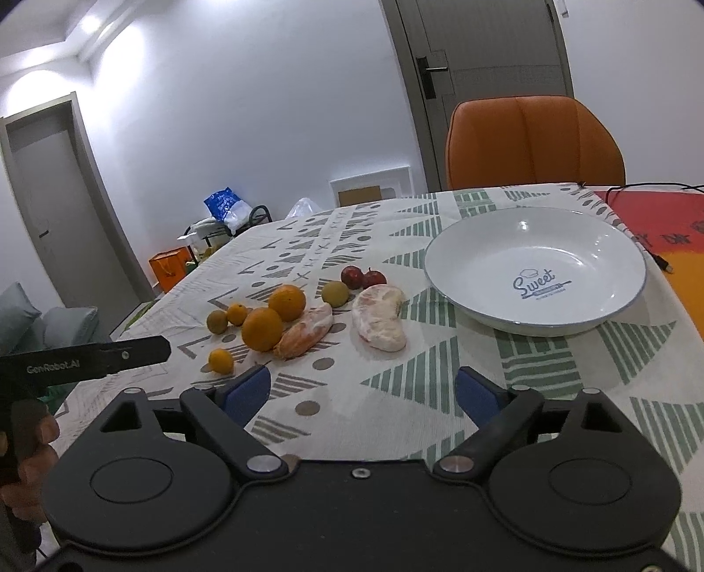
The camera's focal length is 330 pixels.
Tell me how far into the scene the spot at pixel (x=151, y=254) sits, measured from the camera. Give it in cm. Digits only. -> 248
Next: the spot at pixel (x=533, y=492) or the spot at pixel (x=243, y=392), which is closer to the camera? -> spot at pixel (x=533, y=492)
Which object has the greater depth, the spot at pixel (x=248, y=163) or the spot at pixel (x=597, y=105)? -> spot at pixel (x=248, y=163)
